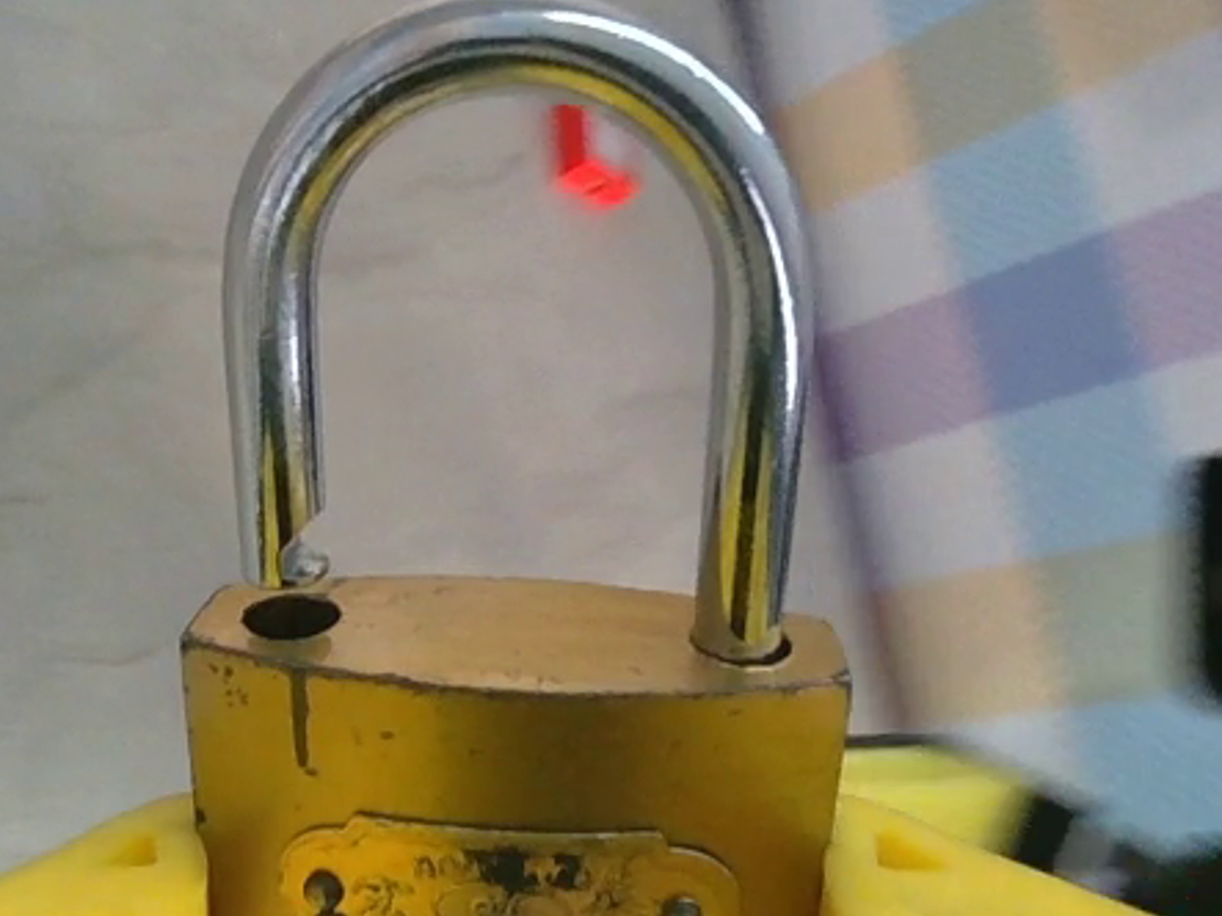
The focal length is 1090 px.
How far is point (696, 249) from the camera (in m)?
0.60
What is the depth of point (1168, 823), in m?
0.58
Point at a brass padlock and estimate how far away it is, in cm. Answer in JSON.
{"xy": [514, 818], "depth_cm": 7.4}
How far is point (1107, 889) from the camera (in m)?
0.18
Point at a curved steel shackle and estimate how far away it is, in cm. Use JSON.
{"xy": [453, 45], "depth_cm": 7.4}
